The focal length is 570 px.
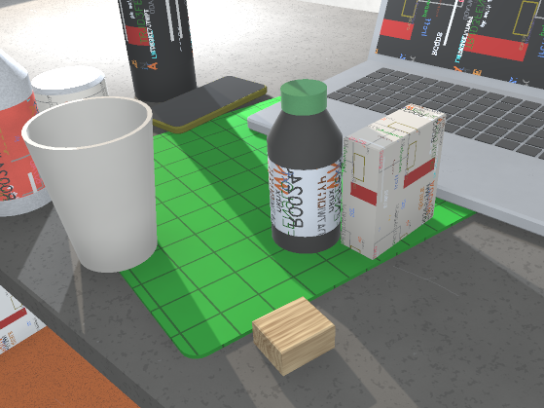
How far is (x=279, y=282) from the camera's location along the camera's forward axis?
38.4 cm

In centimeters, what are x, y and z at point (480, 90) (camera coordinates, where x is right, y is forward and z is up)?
(22.2, 61.5, 12.1)

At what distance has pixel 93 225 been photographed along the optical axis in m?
0.374

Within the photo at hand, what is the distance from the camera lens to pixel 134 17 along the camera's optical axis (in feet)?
2.035

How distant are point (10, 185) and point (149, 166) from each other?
15.0cm

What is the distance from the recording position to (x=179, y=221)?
45.2 cm

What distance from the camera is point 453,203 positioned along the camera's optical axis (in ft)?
1.491

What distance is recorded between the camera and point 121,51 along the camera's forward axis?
2.777ft

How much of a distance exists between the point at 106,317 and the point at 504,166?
0.336 m

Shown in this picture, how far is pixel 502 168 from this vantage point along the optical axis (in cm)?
47.5

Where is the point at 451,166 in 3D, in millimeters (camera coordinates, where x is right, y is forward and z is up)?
(150, 483, 32)

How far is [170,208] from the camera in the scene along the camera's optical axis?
1.537 ft

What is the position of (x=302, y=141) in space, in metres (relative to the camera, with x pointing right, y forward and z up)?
(0.019, 0.367, 0.040)

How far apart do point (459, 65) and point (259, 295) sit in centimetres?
40.6

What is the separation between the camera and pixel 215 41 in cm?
86.5

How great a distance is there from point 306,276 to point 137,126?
157mm

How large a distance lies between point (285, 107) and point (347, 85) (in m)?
0.297

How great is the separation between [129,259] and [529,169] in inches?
12.80
